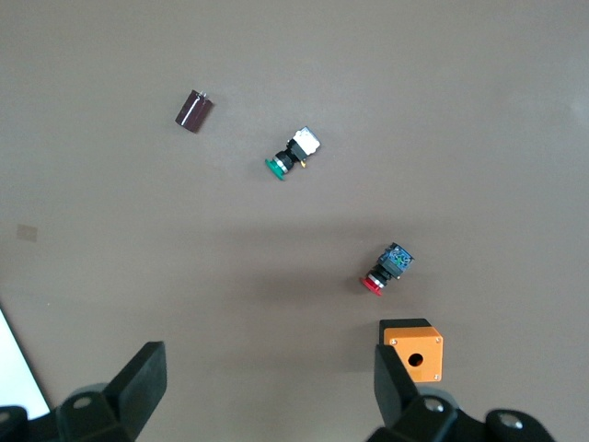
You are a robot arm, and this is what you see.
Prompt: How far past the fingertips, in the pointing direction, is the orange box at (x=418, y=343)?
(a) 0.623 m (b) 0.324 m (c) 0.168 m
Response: b

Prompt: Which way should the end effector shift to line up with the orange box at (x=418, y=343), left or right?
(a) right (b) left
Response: a

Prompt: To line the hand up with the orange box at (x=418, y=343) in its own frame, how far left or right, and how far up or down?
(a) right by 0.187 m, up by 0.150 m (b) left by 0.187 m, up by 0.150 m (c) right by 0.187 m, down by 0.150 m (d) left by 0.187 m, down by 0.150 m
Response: c

